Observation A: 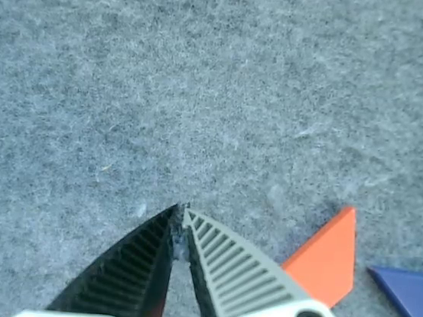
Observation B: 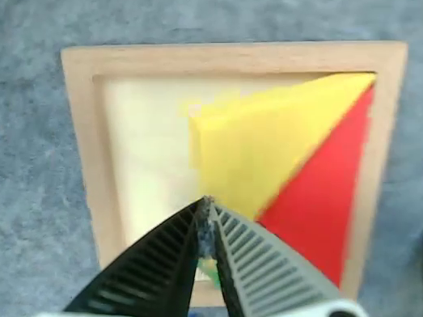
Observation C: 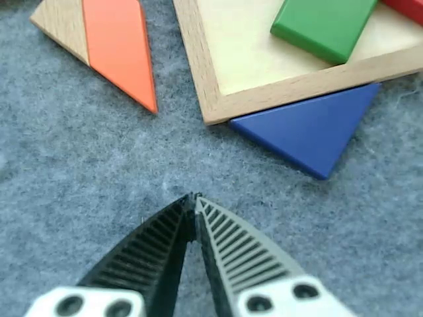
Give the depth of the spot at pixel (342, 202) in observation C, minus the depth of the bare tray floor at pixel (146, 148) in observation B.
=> -2.3 centimetres
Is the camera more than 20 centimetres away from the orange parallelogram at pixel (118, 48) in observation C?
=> no
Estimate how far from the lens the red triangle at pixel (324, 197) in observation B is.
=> 15.3 centimetres
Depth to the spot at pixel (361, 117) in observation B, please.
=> 13.8 centimetres
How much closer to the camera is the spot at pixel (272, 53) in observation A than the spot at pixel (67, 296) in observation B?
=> 3.8 centimetres
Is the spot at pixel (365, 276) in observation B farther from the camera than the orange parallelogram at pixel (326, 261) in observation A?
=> yes
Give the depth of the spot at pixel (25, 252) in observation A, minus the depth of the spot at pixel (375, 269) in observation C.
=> 2.8 centimetres
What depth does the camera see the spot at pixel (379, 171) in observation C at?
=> 13.1 centimetres
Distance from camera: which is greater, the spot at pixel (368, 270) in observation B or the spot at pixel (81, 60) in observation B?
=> the spot at pixel (368, 270) in observation B
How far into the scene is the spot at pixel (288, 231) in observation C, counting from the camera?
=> 13.0 centimetres
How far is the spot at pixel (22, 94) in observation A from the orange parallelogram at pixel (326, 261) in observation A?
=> 15.4 centimetres
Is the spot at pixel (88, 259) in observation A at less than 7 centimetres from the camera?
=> no
